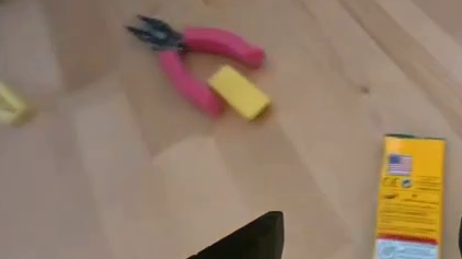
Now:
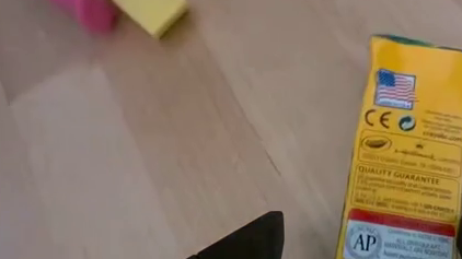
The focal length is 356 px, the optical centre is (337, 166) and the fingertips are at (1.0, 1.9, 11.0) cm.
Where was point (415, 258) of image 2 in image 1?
[415, 258]
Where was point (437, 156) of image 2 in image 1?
[425, 201]
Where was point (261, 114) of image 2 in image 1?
[317, 170]
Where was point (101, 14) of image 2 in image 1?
[214, 105]
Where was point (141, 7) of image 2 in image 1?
[240, 101]
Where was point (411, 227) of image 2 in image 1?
[412, 241]
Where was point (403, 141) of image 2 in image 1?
[405, 194]
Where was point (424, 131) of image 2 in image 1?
[417, 187]
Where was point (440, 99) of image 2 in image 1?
[426, 168]
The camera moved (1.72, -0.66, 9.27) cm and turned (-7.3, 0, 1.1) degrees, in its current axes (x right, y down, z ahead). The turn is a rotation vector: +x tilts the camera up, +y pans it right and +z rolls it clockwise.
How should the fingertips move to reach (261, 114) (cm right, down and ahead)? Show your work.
In image 1: (317, 170)
Lens distortion: small
With the camera's turn undone = (317, 170) rotated by (7.3, 0, -1.1) degrees = (317, 125)
Parallax in x = 317 − 261 = 56 px
Pixels from centre = 317 − 337 = -20 px
Depth = (focal length × move right − pixels from centre × move ahead) ÷ parallax = (356 × 1.72 − (-20) × 9.27) ÷ 56 = (612.32 − (-185.4)) ÷ 56 = 797.72 ÷ 56 = 14.2 cm
Right of the camera = (x − centre x) × depth ÷ focal length = (261 − 337) × 14.2 ÷ 356 = -3.0 cm
Down from the camera = (y − centre y) × depth ÷ focal length = (114 − 166) × 14.2 ÷ 356 = -2.1 cm
Offset = (right, down, depth) − fingertips = (-3.0, -2.1, 14.2) − (1.0, 1.9, 11.0) = (-4.0, -4.0, 3.2) cm
If I closed now, would that point be between the fingertips? no
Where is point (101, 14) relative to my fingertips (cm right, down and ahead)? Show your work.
In image 1: (214, 105)
Lens distortion: small
With the camera's turn undone = (214, 105) rotated by (7.3, 0, -1.1) degrees = (209, 59)
Parallax in x = 209 − 101 = 108 px
Pixels from centre = 209 − 337 = -128 px
Depth = (focal length × move right − pixels from centre × move ahead) ÷ parallax = (356 × 1.72 − (-128) × 9.27) ÷ 108 = (612.32 − (-1186.56)) ÷ 108 = 1798.88 ÷ 108 = 16.7 cm
Right of the camera = (x − centre x) × depth ÷ focal length = (101 − 337) × 16.7 ÷ 356 = -11.1 cm
Down from the camera = (y − centre y) × depth ÷ focal length = (14 − 166) × 16.7 ÷ 356 = -7.1 cm
Offset = (right, down, depth) − fingertips = (-11.1, -7.1, 16.7) − (1.0, 1.9, 11.0) = (-12.1, -9.0, 5.7) cm
If I closed now, would that point be between the fingertips? no
